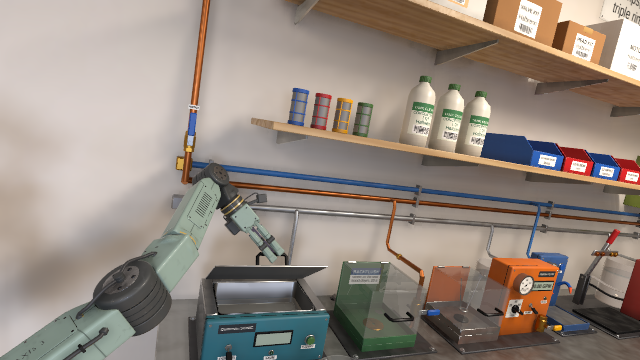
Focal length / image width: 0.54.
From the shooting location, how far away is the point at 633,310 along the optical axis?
64.54 inches

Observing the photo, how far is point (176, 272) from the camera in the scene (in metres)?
0.635

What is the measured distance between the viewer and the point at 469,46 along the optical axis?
46.17 inches

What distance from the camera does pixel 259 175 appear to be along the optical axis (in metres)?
1.167

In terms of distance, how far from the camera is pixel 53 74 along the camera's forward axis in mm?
914

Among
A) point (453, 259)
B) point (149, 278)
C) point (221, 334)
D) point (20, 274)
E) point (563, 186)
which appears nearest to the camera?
point (149, 278)

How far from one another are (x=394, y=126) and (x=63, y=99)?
1.036 metres

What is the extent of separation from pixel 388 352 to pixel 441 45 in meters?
1.028

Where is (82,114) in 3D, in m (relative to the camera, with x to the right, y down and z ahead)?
(-0.645, -0.178, 0.954)

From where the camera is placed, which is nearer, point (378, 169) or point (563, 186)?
point (378, 169)

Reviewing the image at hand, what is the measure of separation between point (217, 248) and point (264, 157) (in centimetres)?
33.9

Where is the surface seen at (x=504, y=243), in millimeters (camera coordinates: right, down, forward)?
(875, 301, 1667)

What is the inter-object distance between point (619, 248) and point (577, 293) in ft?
2.019

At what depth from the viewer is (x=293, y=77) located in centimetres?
114.4

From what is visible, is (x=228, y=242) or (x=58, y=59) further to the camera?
(x=228, y=242)

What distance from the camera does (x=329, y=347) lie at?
103.2 cm

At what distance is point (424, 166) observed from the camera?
1.407 meters

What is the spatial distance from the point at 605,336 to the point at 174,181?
1753 millimetres

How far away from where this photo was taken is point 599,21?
1.607m

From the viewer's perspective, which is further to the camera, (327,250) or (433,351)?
(327,250)

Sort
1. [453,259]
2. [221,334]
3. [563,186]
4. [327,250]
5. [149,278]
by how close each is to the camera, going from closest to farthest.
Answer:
[149,278] → [221,334] → [327,250] → [453,259] → [563,186]

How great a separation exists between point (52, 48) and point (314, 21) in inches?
28.70

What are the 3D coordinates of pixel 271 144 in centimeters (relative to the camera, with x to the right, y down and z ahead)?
(-16.0, -11.7, 116.2)
